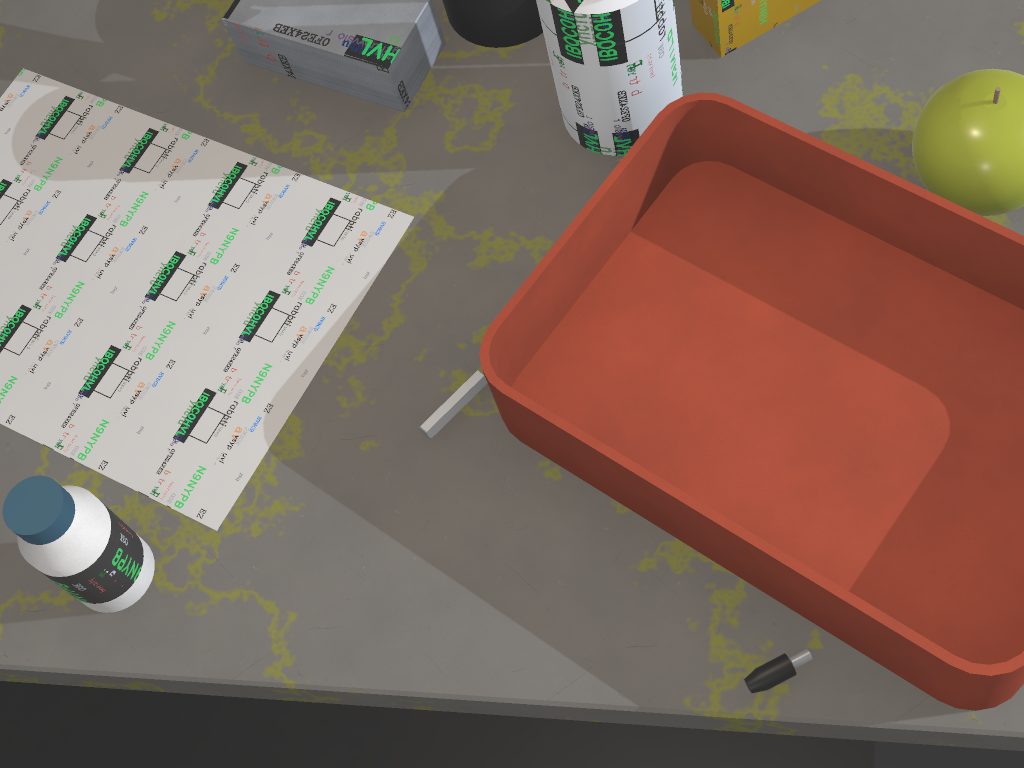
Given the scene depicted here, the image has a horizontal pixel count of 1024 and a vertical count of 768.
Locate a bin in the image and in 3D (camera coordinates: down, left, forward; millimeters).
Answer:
(794,384), at (0, -144, 751)

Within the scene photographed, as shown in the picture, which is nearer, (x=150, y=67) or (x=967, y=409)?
(x=967, y=409)

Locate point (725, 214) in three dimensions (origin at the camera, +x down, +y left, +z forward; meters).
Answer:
(-0.092, -0.116, 0.803)

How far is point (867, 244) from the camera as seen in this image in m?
0.780

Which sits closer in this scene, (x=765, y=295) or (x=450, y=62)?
(x=765, y=295)

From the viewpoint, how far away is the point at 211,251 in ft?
2.802

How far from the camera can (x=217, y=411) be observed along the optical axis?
2.641ft

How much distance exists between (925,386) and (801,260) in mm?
96

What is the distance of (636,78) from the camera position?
0.771 meters

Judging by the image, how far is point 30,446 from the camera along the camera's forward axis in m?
0.816

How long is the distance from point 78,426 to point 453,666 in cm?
25.9

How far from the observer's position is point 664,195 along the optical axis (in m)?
0.816

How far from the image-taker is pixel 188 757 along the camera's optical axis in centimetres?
163.0

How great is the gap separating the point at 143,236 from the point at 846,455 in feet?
1.392

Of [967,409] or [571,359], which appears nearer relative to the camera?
[967,409]

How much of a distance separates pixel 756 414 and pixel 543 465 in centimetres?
11.1

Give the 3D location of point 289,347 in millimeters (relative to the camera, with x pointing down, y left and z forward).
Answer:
(-20, 123, 816)

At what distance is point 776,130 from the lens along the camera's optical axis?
758mm
